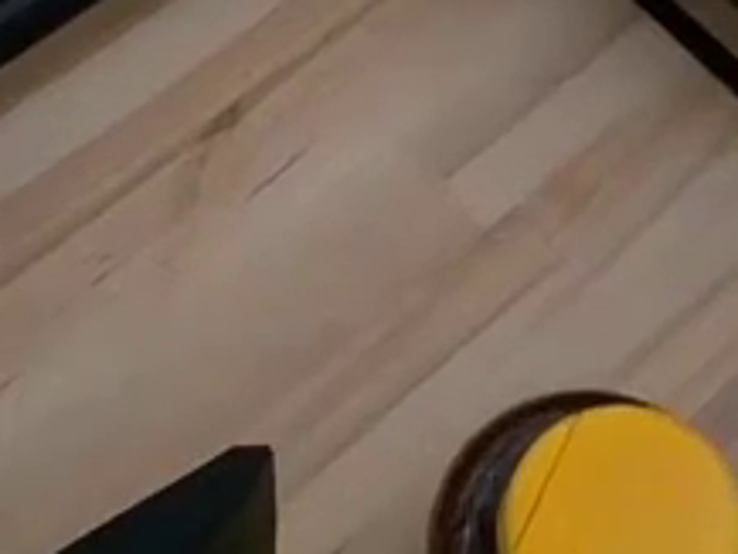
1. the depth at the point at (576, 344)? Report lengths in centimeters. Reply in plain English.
Looking through the camera, the point at (576, 344) is about 35.8 centimeters away.
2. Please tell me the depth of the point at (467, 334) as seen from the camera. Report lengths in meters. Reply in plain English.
From the viewpoint of this photo, the point at (467, 334) is 0.359 meters away.
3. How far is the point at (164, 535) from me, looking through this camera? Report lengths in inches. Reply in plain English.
From the lens, the point at (164, 535) is about 3.3 inches away.
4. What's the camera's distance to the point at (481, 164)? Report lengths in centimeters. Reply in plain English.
The range from the camera to the point at (481, 164) is 38.2 centimeters.
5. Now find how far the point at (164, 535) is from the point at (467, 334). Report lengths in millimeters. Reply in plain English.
The 3D distance between the point at (467, 334) and the point at (164, 535) comes to 279 millimeters.
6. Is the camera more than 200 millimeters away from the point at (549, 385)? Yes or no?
yes
